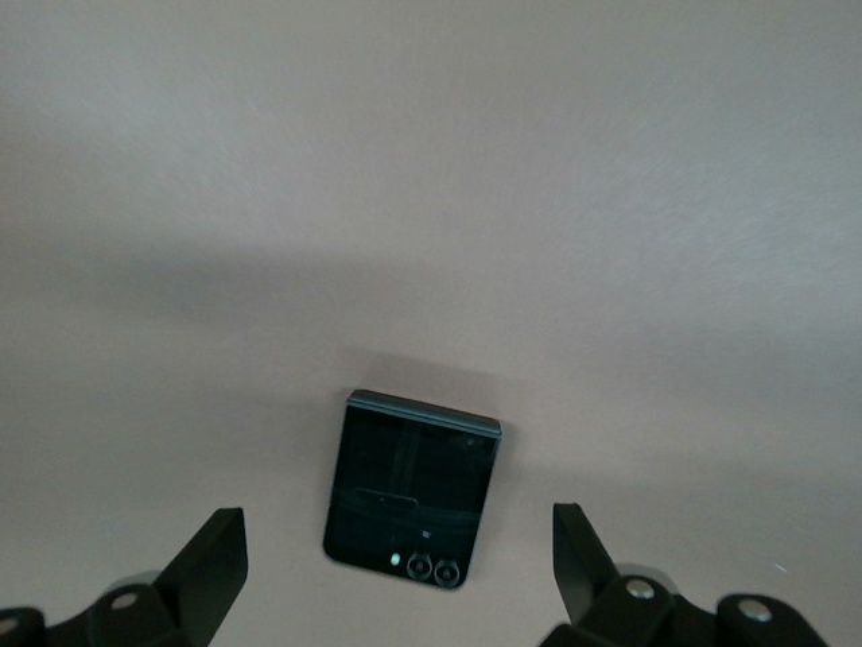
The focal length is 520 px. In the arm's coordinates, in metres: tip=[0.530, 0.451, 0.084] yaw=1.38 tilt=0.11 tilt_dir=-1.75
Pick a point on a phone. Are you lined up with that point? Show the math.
Phone: at (412, 487)
Going straight down, the gripper lands at: (426, 440)
Gap right in the picture ≈ -0.007 m
Gap up in the picture ≈ -0.024 m
Picture right, in the arm's axes = (cos(yaw), sin(yaw)) = (cos(1.38), sin(1.38)) = (0.190, 0.982)
Picture up, in the arm's axes = (-sin(yaw), cos(yaw)) = (-0.982, 0.190)
Move = gap right × picture right + gap up × picture up = -0.007 × (0.190, 0.982) + (-0.024) × (-0.982, 0.190) = (0.022, -0.011) m
Target = tip + move = (0.530, 0.451) + (0.022, -0.011) = (0.552, 0.440) m
Length of the move = √(0.022² + (-0.011)²) = 0.025 m
Lined up (within 0.02 m)? 0.025 ≥ 0.02, so no
